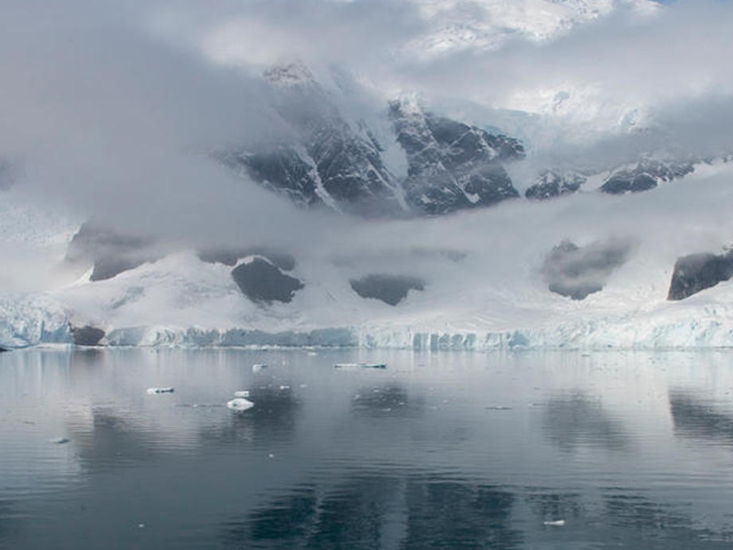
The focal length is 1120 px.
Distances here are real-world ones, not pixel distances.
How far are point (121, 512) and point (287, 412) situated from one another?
23.4m

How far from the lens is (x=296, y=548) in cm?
1947

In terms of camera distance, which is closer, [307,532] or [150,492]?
[307,532]

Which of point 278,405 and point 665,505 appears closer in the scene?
point 665,505

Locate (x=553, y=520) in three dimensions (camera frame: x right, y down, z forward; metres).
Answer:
(3.66, 4.81, 21.67)

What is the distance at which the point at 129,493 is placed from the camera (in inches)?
989

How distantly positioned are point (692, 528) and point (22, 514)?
518 inches

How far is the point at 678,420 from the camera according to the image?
4235cm

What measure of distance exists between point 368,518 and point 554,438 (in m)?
15.1

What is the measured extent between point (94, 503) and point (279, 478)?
16.6 ft

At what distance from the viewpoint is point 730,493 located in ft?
81.4

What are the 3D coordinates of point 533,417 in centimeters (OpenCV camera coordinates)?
(653, 559, 4349)

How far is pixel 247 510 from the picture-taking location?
906 inches

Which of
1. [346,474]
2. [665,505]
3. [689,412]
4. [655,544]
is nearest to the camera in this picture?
[655,544]

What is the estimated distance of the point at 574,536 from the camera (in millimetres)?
20256

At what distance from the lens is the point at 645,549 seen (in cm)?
1911

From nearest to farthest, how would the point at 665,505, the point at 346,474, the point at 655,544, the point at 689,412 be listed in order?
the point at 655,544, the point at 665,505, the point at 346,474, the point at 689,412

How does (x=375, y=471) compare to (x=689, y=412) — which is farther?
(x=689, y=412)

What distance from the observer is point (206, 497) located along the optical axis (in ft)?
80.7

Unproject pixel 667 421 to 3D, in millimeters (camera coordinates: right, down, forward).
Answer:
(11425, 5575, 42025)

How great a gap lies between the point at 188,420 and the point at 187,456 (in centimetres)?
1123

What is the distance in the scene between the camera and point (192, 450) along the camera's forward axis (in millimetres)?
32789

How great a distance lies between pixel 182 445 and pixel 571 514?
15.2m
